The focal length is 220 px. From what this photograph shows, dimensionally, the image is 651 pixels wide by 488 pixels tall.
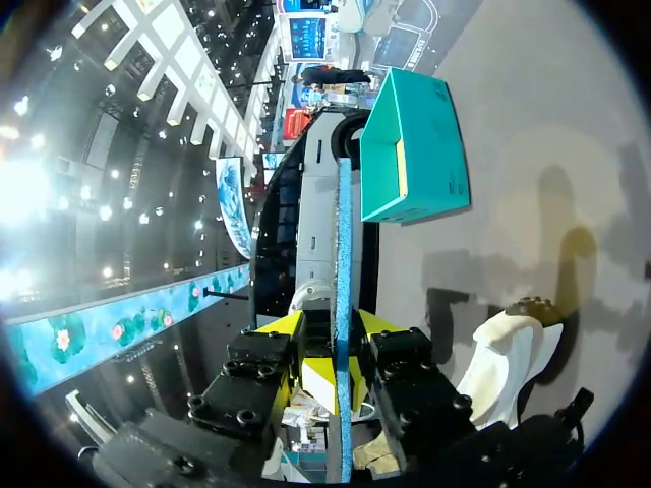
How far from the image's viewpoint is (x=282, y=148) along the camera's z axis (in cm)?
687.4

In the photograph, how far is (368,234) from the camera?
2674 millimetres

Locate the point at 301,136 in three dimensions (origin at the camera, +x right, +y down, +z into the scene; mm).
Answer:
(-387, -1314, 2680)

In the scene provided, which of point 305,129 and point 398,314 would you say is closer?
point 398,314

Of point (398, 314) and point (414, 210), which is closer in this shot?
point (414, 210)

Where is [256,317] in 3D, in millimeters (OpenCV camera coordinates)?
(-981, 1111, 2617)

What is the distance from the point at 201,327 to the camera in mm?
5819

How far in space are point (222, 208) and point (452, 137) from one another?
7297 millimetres

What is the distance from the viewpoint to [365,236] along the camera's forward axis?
2.678 metres

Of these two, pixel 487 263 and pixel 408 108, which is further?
pixel 408 108

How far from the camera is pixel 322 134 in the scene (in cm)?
267.9

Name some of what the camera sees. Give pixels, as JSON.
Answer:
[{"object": "insole", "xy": [342, 234]}]

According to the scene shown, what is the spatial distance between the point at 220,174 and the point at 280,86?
4098mm

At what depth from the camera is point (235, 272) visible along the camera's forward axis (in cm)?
719.8

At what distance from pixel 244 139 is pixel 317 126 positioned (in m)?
5.450

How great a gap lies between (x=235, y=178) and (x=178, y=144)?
2300 millimetres

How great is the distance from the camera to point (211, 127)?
5.961 meters

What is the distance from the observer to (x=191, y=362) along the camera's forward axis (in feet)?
16.914
